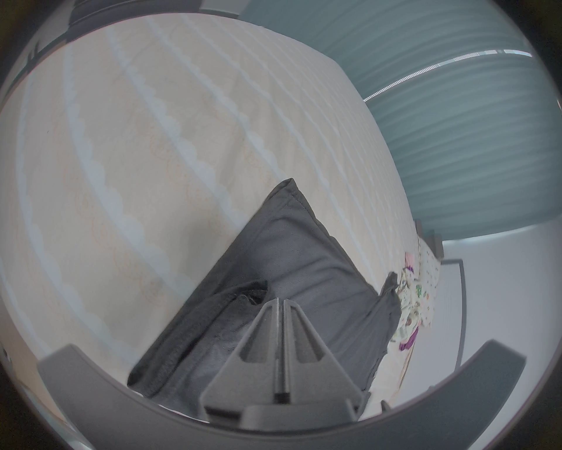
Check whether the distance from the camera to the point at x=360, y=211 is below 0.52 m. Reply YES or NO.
YES
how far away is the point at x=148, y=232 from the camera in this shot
Approximately 0.09 m.
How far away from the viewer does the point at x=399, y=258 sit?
0.51 m.
